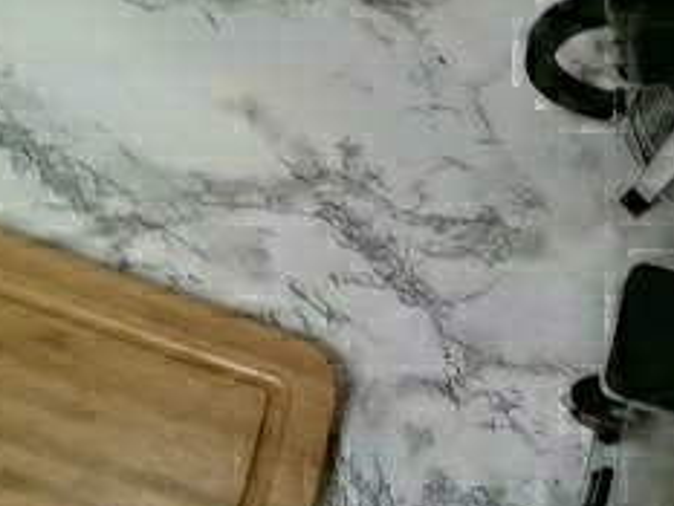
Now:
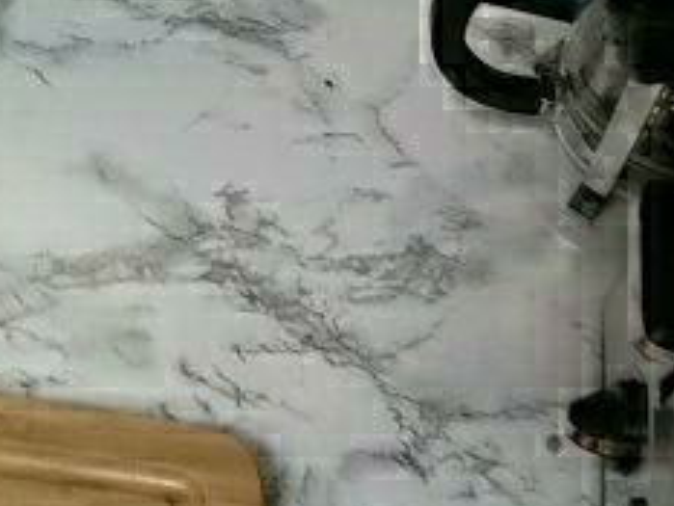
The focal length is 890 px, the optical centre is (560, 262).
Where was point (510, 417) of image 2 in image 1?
[534, 371]
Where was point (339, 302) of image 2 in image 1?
[418, 252]
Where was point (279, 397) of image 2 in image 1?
[359, 321]
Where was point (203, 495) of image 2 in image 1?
[292, 392]
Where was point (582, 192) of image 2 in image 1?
[633, 194]
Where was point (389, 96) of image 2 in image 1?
[488, 79]
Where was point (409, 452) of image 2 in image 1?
[450, 384]
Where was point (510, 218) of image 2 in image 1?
[570, 203]
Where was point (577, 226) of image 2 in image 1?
[625, 220]
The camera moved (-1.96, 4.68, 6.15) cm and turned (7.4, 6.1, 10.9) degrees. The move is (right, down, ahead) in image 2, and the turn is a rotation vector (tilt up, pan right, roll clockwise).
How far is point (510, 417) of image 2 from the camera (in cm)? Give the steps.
Same point in image 1: (534, 371)
Lens distortion: small
With the camera's turn undone = (534, 371) rotated by (-7.4, -6.1, -10.9) degrees = (470, 503)
Disparity in y = 503 - 417 = 86 px
Pixels from centre = 503 - 262 = 241 px
Depth = (focal length * move down - pixels from centre * move ahead) / disparity = (890 * 4.68 - 241 * 6.15) / 86 = (4165.2 - 1482.15) / 86 = 2683.05 / 86 = 31.2 cm
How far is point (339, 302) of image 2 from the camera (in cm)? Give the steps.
Same point in image 1: (418, 252)
Lens distortion: small
With the camera's turn undone = (418, 252) rotated by (-7.4, -6.1, -10.9) degrees = (329, 405)
Disparity in y = 405 - 302 = 103 px
Pixels from centre = 405 - 262 = 143 px
Depth = (focal length * move down - pixels from centre * move ahead) / disparity = (890 * 4.68 - 143 * 6.15) / 103 = (4165.2 - 879.45) / 103 = 3285.75 / 103 = 31.9 cm
